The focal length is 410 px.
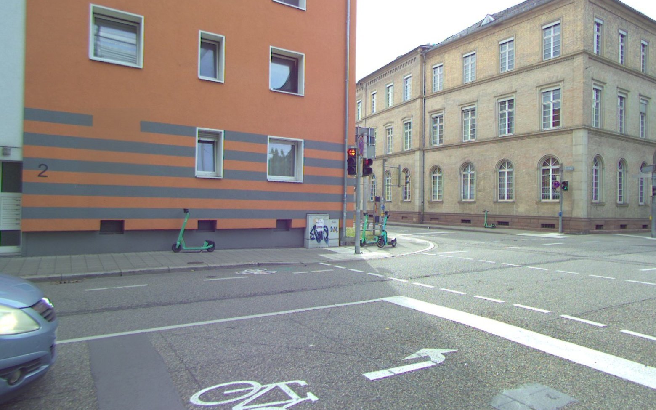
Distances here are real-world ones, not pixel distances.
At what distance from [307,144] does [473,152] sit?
2006 centimetres

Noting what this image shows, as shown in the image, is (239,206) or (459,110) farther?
(459,110)

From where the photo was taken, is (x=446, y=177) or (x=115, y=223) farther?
(x=446, y=177)

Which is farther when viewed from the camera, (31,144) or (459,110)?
(459,110)

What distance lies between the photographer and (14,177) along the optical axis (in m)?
9.79

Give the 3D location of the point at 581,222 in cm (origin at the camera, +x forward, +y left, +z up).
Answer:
(2434, -1449, -97)

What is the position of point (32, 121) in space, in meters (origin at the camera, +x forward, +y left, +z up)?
(9.56, 7.03, 1.91)

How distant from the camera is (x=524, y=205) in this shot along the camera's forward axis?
27.1m

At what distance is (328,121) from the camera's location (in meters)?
14.2

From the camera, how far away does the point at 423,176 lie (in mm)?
34210

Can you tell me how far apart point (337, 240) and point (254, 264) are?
5244mm

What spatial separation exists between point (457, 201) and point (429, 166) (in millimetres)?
3933

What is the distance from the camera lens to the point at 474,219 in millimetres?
30125

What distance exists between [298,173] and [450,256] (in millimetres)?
5390

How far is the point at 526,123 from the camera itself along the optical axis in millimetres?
26999

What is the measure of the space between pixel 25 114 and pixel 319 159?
27.1ft

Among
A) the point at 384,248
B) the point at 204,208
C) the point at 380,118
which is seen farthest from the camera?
the point at 380,118

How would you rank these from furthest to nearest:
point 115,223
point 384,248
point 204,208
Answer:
point 384,248, point 204,208, point 115,223

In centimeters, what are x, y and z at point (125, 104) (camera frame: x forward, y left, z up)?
(1068, 534, 255)

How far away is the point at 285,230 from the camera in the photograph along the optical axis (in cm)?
1359

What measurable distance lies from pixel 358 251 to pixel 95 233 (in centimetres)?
717

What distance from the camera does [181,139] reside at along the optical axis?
11.5m

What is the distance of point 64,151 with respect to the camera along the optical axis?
994 centimetres
